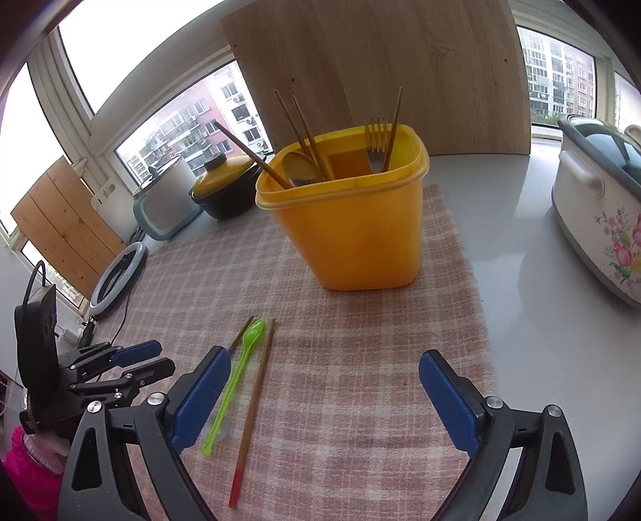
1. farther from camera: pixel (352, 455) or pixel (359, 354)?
pixel (359, 354)
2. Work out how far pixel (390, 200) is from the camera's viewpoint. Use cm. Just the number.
16.0
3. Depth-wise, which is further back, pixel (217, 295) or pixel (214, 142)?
pixel (214, 142)
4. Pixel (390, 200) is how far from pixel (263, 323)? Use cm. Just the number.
20.2
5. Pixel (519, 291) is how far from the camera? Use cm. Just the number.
20.3
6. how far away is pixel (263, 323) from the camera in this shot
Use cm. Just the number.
28.5
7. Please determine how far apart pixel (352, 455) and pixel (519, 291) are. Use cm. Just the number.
23.3
